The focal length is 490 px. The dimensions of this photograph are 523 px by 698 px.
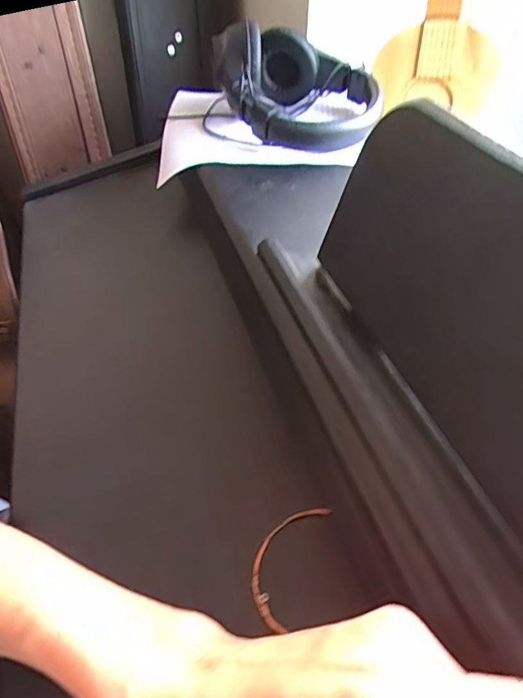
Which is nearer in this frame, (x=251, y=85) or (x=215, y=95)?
(x=251, y=85)

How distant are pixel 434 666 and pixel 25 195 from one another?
0.698 meters

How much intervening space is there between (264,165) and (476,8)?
1.058ft

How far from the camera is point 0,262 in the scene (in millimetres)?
866

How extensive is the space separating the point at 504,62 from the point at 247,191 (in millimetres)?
363

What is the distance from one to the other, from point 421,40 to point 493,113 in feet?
0.407

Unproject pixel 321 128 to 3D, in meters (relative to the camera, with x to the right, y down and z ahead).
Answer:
(0.061, -0.224, 0.499)

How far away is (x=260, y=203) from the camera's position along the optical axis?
1.495 feet

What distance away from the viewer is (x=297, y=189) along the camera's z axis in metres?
0.473

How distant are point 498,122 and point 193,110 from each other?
0.379 m

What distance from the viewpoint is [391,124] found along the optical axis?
30.8cm

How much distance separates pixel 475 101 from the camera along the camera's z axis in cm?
58.7

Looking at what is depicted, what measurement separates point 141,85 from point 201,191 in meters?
0.734

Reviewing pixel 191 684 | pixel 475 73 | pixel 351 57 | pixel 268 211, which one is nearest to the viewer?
pixel 191 684

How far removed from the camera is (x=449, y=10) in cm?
57.6

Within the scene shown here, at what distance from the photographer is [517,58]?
57.4 centimetres

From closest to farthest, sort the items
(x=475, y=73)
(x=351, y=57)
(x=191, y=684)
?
(x=191, y=684), (x=475, y=73), (x=351, y=57)

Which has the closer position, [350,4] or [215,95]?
[215,95]

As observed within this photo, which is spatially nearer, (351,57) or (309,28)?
(309,28)

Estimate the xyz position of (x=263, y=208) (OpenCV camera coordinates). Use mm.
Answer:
(1, -129, 450)

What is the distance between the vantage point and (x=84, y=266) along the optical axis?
55.5 cm

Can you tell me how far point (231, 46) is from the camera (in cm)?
56.8

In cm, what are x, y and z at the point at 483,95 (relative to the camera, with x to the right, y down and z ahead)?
(26.4, -30.2, 58.4)
